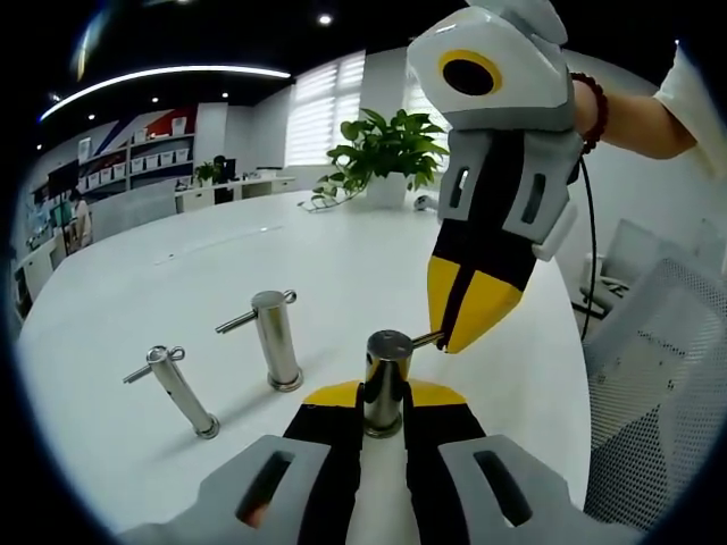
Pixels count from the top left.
> I'd like the distance from the camera to pixel (232, 172).
281.2 cm.
> What's the range from the camera to pixel (475, 173)?
11.0 cm.
> Can you estimate how far pixel (548, 239) is from pixel (516, 430)?
12.0 cm.
> What distance separates pixel (339, 165) from the camera?
71.2 cm.
> Compute the depth of pixel (418, 109) in camera coordinates.
213.3 cm.
> Camera distance of pixel (548, 239)?
8.1 cm.
> Between pixel (516, 430) and pixel (407, 74), which is further from where the shot was taken?
Pixel (407, 74).
